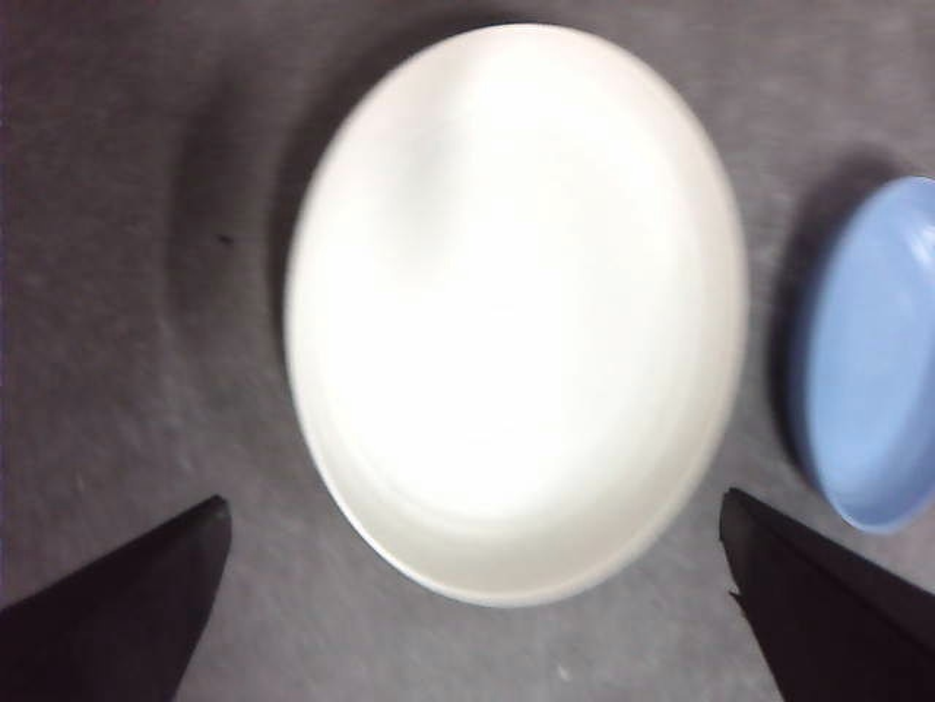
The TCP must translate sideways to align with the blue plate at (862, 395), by 23 cm right.
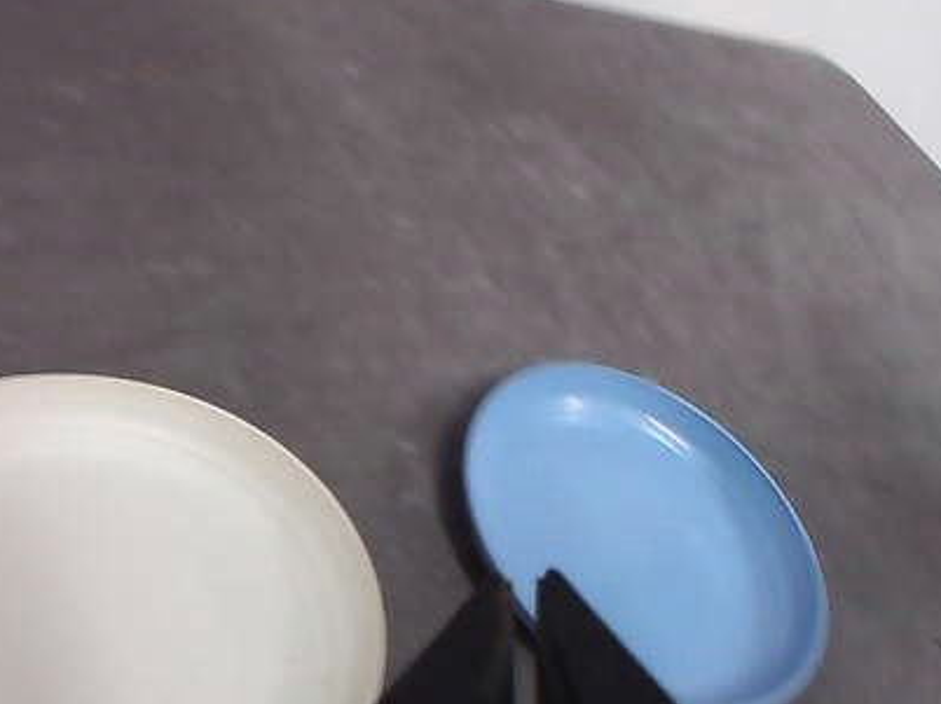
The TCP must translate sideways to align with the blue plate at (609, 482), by 4 cm right.
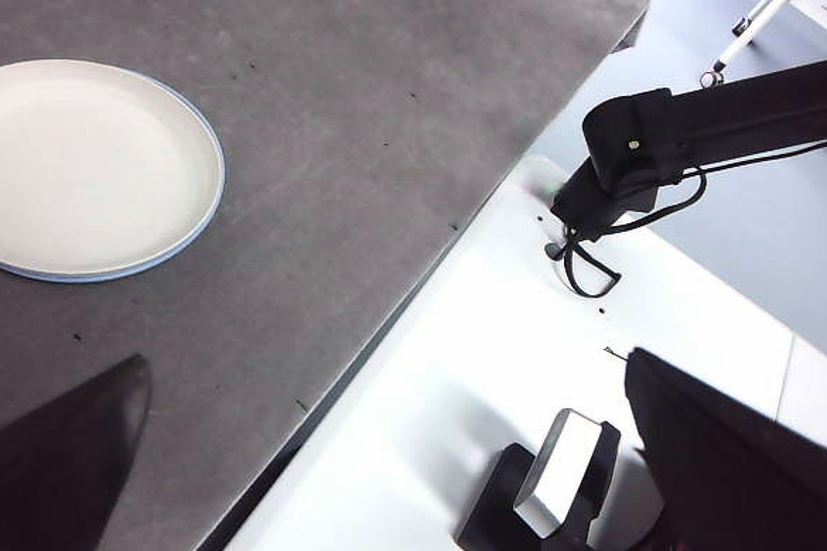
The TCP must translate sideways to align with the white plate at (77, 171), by 24 cm left.
